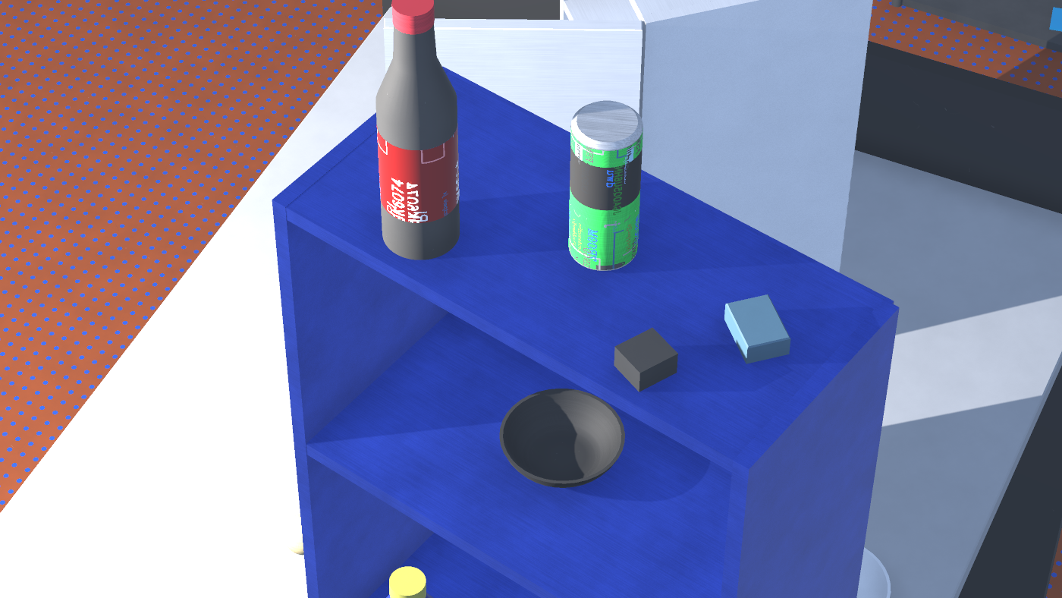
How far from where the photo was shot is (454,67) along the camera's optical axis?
8.026 ft

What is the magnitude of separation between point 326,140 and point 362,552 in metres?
0.66

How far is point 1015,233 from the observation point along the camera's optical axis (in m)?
2.93

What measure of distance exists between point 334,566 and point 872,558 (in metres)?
0.51

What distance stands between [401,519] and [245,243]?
48.4 cm

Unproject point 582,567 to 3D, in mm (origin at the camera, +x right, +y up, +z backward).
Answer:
(42, -220, -2244)

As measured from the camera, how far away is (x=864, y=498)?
7.237ft

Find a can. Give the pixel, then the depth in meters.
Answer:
(604, 184), 2.012 meters

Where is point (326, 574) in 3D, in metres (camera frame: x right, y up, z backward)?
(-0.186, -0.250, -2.480)

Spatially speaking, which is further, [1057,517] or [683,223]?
[1057,517]

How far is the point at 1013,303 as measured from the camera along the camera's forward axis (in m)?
2.86

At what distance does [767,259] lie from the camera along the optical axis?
2092mm

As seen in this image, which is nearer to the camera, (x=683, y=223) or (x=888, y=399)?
(x=683, y=223)

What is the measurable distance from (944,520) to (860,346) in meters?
0.67

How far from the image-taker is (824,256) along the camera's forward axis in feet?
8.91

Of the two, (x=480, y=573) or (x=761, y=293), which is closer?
(x=761, y=293)

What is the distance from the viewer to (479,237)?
210.8cm

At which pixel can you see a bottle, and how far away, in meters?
(417, 140), 2.001 meters

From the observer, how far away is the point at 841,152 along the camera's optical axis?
2.62 m
